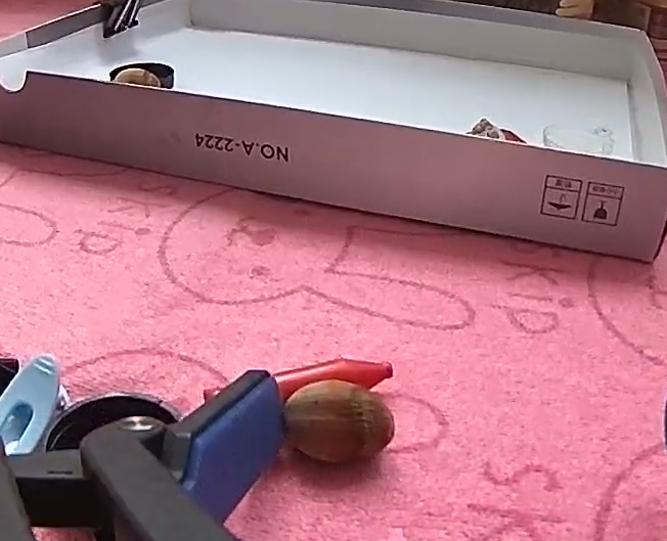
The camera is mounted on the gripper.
Estimate the distance that separates the spot at (x=498, y=323) and the brown nut at (x=339, y=420). Answer: Measured point to point, the spot at (x=498, y=323) and the brown nut at (x=339, y=420) are 7.6 cm apart.
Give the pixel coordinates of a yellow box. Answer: No yellow box in view, so I can't say.
